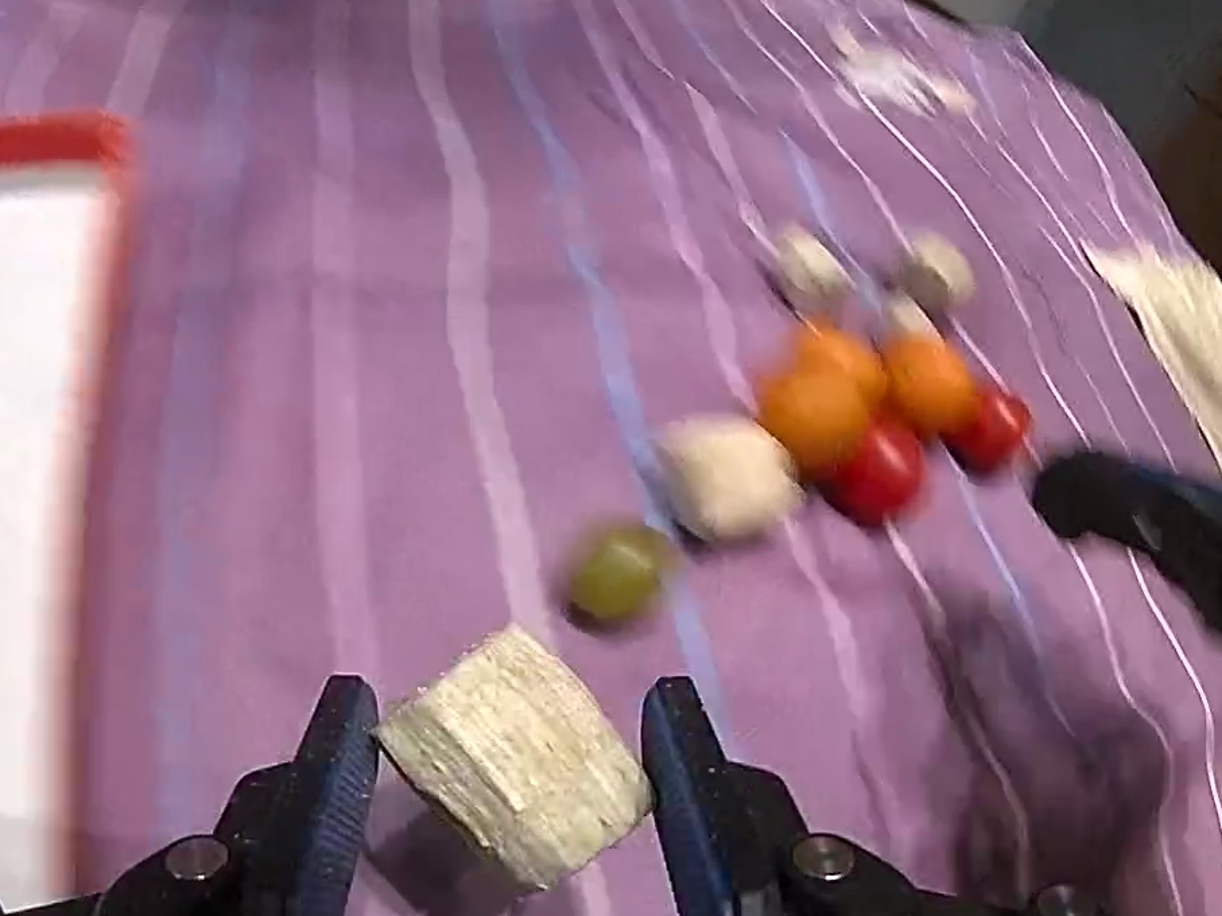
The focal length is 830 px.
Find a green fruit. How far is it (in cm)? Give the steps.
Position in the image: (623, 565)
Edges: (591, 624), (642, 523)
Apparent size = √((642 − 591)² + (624 − 523)²) = 113 px
Physical size ≈ 2.8 cm
Distance = focal length × physical size ÷ apparent size = 830 × 2.8 ÷ 113 = 20.6 cm
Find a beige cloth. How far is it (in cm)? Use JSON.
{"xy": [1199, 340], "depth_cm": 36.8}
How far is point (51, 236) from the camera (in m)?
0.240
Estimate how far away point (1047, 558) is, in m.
0.256
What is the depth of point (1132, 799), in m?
0.206
